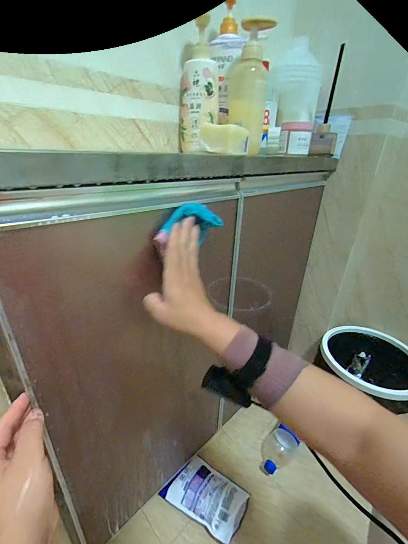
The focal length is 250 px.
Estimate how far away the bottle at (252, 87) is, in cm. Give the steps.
Edges: (266, 18), (248, 155)
Real span: about 25.6 cm
Span in pixels = sqrt((266 - 248)^2 + (155 - 18)^2) = 138 px
Depth = focal length * real span / span in pixels = 250 * 25.6 / 138 = 46.4 cm
